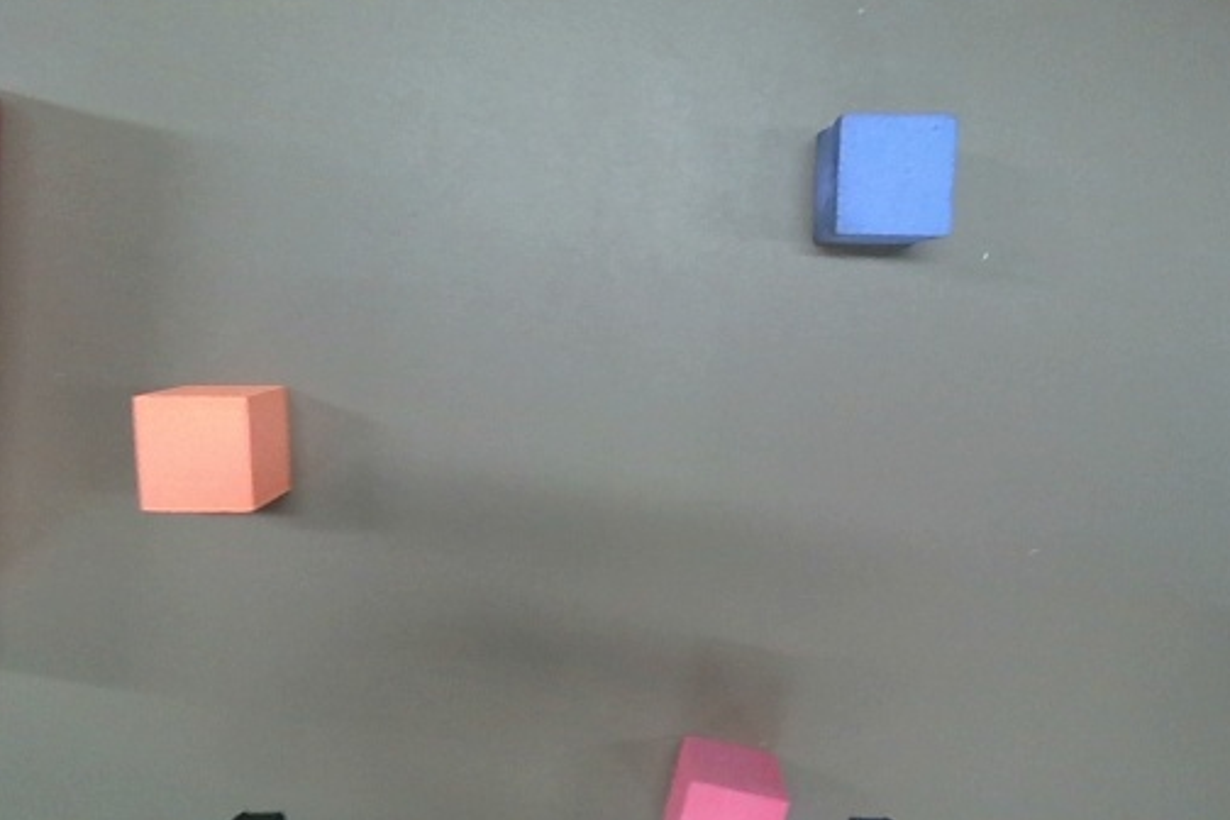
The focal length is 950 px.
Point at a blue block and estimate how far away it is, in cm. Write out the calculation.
Position in the image: (884, 164)
Opposite edges: (816, 179), (953, 179)
Apparent size = 953 - 816 = 137 px
True size ≈ 7.0 cm
Distance = focal length * true size / apparent size = 950 * 7.0 / 137 = 48.5 cm
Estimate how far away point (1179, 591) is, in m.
0.580
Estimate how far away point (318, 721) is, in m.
0.591
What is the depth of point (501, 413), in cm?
55.6
